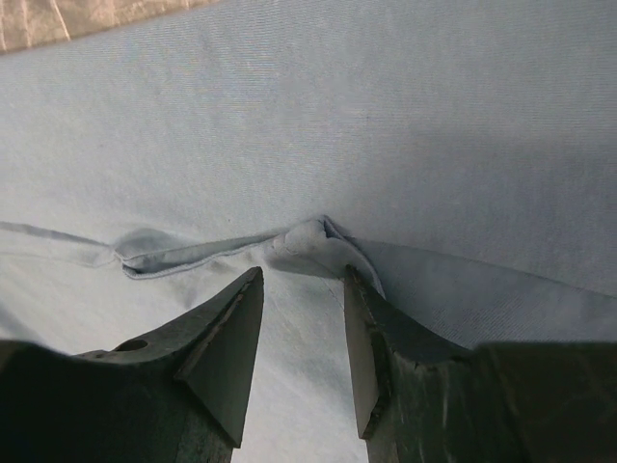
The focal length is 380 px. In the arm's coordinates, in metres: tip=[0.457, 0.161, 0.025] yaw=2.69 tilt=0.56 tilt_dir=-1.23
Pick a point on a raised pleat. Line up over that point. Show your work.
Raised pleat: at (310, 237)
Spot straight below the gripper: (315, 261)
Offset right in the picture ≈ -0.002 m
Offset up in the picture ≈ 0.010 m
Picture right, in the arm's axes = (cos(yaw), sin(yaw)) = (cos(2.69), sin(2.69)) = (-0.900, 0.436)
Picture up, in the arm's axes = (-sin(yaw), cos(yaw)) = (-0.436, -0.900)
Move = offset right · picture right + offset up · picture up = -0.002 · (-0.900, 0.436) + 0.010 · (-0.436, -0.900) = (-0.003, -0.010) m
Target = tip + move = (0.457, 0.161) + (-0.003, -0.010) = (0.454, 0.151) m
Distance to move = √((-0.003)² + (-0.010)²) = 0.010 m
Already lined up (within 0.02 m)? 0.010 < 0.02, so yes
